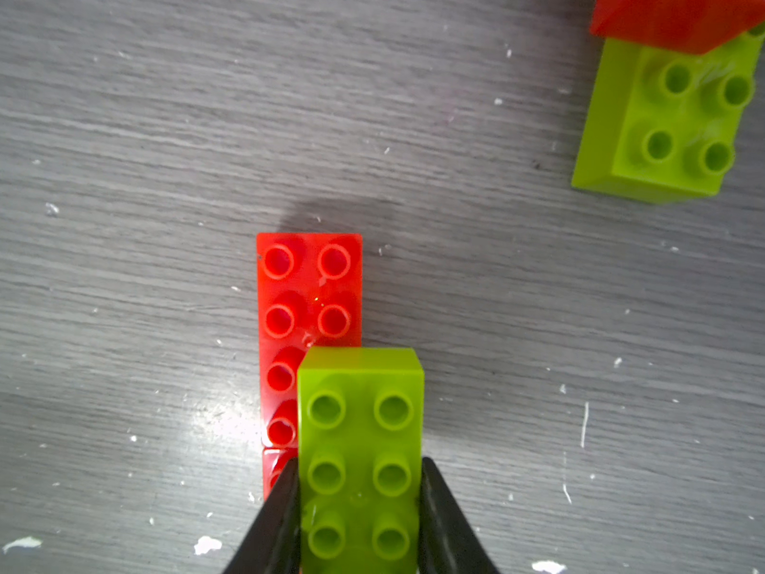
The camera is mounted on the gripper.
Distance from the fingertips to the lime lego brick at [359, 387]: 34 millimetres.
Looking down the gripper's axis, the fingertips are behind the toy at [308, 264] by 24 millimetres.
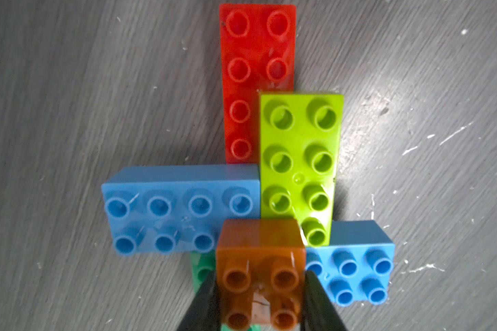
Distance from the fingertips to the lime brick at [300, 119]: 66 millimetres.
